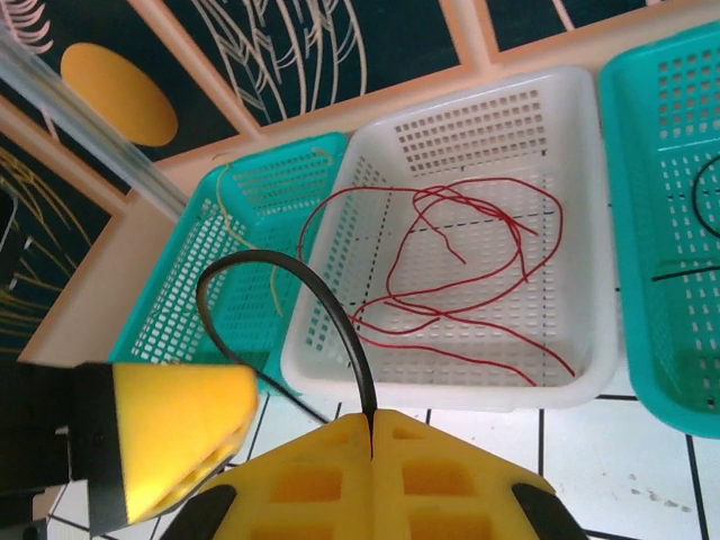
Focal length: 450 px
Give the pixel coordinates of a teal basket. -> [170, 316]
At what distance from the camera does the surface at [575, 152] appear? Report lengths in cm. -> 42.0 centimetres or so.
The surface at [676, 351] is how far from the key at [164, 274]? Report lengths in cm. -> I don't see a key.
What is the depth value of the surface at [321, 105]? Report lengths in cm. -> Close to 60.5 centimetres.
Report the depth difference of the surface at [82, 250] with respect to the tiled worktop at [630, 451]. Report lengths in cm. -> Estimated 38.6 centimetres.
